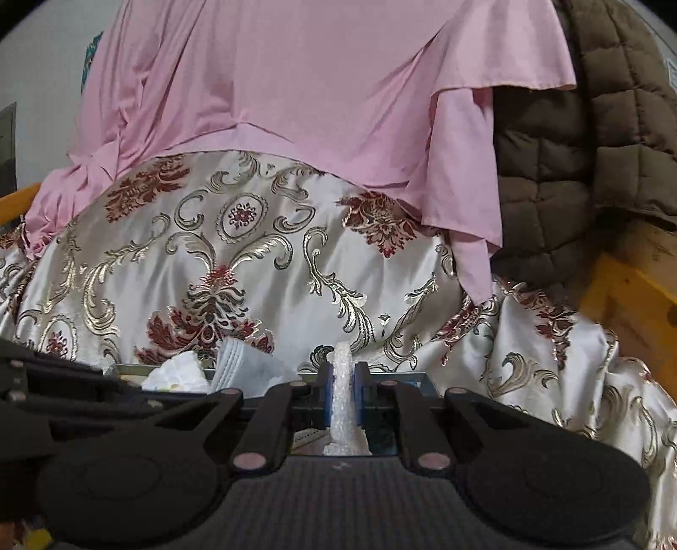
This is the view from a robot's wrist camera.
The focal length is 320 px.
Tell me how far into the scene the pink sheet at (304, 84) sits, measured from the camera.
I'd estimate 63.5 centimeters.

What's the distance from my viewpoint to the gold-and-red satin cover at (271, 270)?
The camera is 33.8 centimeters from the gold-and-red satin cover at (271, 270).

Which one's further back, the spot at (504, 397) or the spot at (277, 451)?
The spot at (504, 397), by depth.

closer one? the spot at (530, 409) / the spot at (434, 353)
It's the spot at (530, 409).

